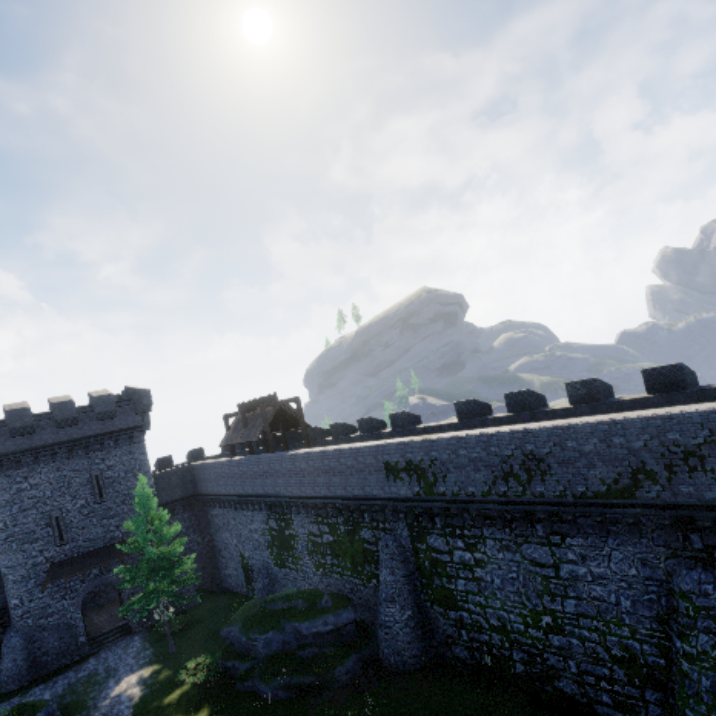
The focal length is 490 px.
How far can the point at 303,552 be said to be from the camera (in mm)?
30274

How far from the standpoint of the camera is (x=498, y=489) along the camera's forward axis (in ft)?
58.9

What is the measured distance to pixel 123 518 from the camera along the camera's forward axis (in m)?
35.7

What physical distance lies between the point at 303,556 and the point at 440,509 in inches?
525

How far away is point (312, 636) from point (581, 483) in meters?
15.5

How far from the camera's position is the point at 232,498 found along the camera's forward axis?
36.1 m

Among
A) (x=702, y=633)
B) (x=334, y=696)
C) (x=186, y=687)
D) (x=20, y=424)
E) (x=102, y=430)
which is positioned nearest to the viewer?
(x=702, y=633)

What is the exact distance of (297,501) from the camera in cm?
2923

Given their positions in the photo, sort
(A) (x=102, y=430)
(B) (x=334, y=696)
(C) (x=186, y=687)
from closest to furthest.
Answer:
(B) (x=334, y=696)
(C) (x=186, y=687)
(A) (x=102, y=430)

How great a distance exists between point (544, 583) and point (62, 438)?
31984mm

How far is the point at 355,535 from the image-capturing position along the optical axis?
2591cm

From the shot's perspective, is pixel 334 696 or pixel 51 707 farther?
pixel 51 707

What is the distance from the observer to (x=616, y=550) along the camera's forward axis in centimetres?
1535

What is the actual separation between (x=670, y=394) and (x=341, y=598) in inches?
744

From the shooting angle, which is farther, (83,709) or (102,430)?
(102,430)

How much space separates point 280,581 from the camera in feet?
109

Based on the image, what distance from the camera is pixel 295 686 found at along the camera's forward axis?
21.8 meters

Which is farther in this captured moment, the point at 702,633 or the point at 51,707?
the point at 51,707

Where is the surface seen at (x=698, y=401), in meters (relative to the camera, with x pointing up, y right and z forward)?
(-1.54, 11.47, 16.23)

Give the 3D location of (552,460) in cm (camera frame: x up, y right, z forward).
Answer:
(-349, 653, 1618)

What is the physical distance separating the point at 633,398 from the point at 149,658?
3021 cm

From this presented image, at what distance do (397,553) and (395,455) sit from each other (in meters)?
4.99

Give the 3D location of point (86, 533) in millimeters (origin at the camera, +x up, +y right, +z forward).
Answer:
(-12419, -18877, 34128)
